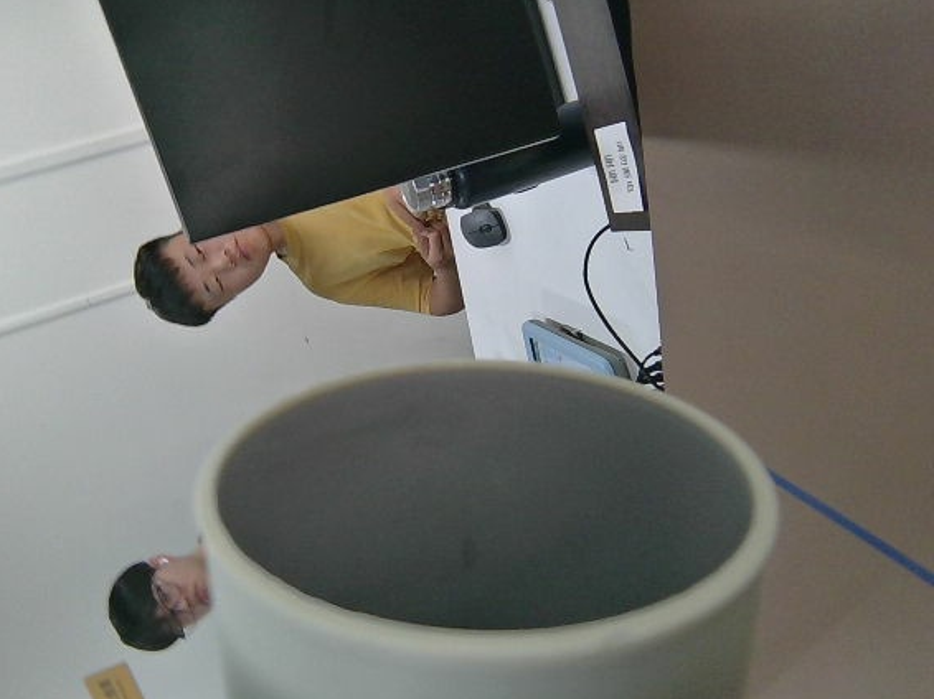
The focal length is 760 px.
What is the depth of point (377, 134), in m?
0.577
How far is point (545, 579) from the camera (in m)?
0.142
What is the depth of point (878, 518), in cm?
50.7
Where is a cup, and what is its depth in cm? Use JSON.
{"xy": [477, 546], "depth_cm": 14.2}
